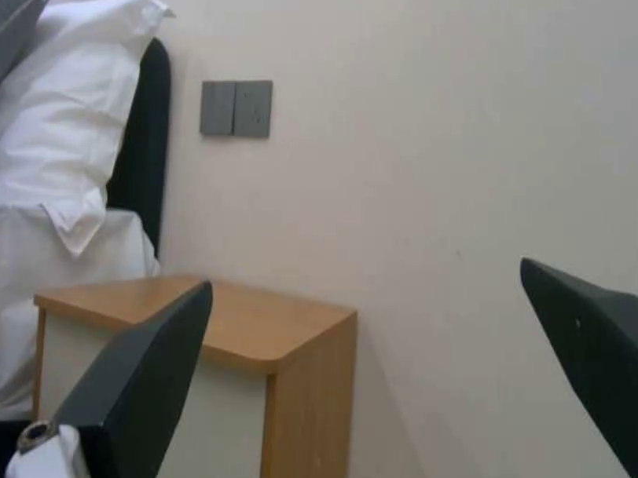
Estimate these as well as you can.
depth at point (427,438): 68.0 centimetres
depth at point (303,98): 78.0 centimetres
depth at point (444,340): 66.9 centimetres
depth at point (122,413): 7.9 centimetres
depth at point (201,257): 87.4 centimetres
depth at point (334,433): 64.2 centimetres
